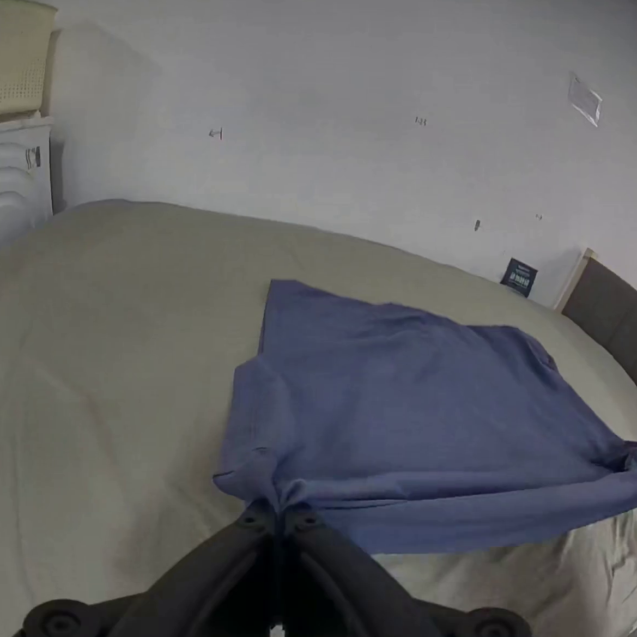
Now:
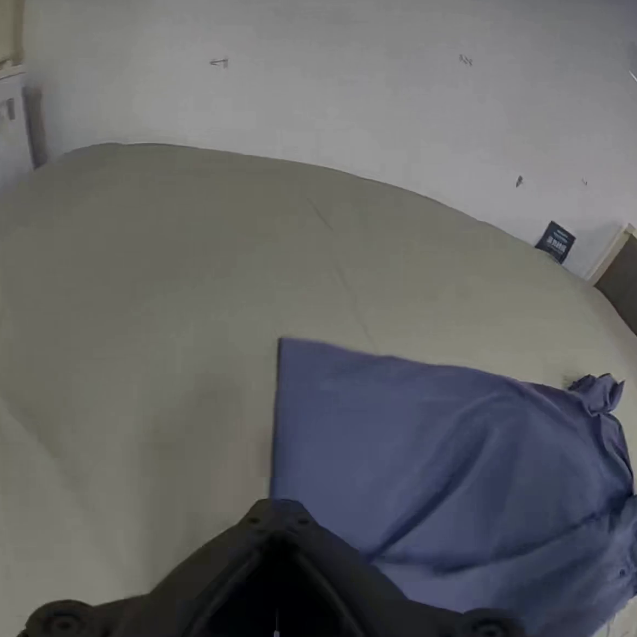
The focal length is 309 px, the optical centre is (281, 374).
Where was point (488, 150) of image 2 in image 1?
[444, 199]
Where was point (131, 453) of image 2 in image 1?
[142, 390]
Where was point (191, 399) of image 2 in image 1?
[191, 359]
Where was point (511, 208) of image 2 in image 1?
[471, 249]
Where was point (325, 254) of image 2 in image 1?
[298, 281]
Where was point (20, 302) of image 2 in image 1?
[53, 298]
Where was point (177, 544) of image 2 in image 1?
[173, 451]
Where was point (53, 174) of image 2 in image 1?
[73, 215]
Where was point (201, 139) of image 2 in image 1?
[199, 200]
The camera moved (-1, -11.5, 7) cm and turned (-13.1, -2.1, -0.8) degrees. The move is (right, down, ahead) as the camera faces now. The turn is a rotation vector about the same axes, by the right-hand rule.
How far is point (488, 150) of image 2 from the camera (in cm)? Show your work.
Same point in image 1: (444, 199)
Lens distortion: too large to triangulate
Depth ≈ 63.6 cm
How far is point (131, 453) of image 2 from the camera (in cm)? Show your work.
Same point in image 1: (142, 390)
Lens distortion: too large to triangulate
Depth ≈ 22.3 cm
